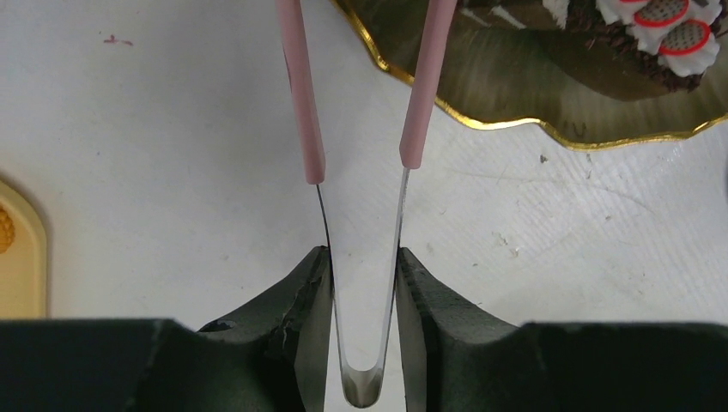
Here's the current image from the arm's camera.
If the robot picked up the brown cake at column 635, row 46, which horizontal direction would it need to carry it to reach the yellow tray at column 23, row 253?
Left.

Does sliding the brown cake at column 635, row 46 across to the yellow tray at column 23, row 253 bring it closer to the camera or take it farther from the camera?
Farther.

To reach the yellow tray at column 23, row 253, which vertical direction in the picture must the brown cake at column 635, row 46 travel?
Down.

